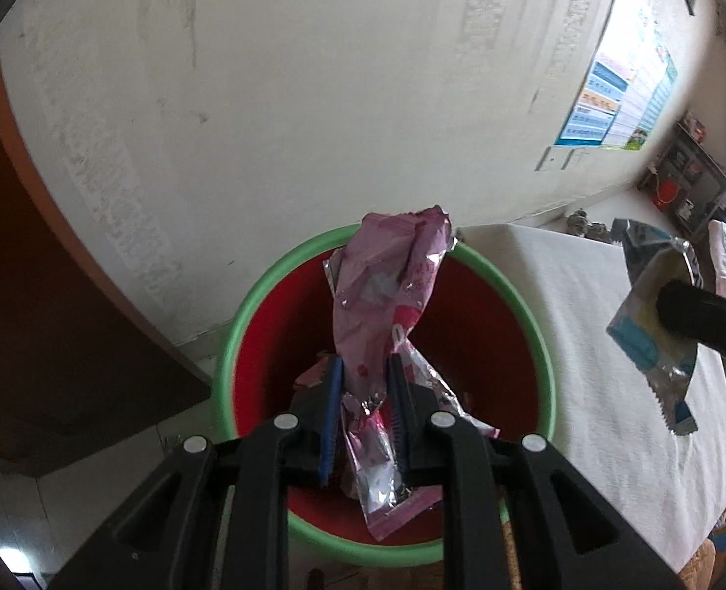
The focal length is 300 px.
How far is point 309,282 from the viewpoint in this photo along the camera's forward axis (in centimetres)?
24.1

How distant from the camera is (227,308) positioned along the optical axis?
0.544m

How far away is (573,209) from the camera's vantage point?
3.489 feet

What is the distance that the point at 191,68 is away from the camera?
0.198 meters

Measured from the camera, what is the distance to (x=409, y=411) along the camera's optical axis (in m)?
0.084

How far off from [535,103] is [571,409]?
1.904 feet

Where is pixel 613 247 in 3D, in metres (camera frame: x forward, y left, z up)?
(0.325, -0.368, 0.068)

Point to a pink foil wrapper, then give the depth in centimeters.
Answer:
(393, 274), 12.4 centimeters

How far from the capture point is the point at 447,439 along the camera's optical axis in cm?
7.1

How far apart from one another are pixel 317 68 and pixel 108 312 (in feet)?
1.188

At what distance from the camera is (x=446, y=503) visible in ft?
0.176

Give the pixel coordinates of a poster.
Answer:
(628,88)

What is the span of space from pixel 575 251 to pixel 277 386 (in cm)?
37.0

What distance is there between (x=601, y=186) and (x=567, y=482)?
1.643m

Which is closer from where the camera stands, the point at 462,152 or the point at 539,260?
the point at 539,260

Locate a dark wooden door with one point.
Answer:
[50,323]

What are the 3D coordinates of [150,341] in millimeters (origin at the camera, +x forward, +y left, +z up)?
(332, 289, -65)

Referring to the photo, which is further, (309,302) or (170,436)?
(170,436)

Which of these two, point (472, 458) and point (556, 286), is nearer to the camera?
point (472, 458)

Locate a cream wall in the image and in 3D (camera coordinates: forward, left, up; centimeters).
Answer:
(295, 103), at (29.4, 8.0, 22.3)

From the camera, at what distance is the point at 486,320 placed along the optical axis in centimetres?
24.8
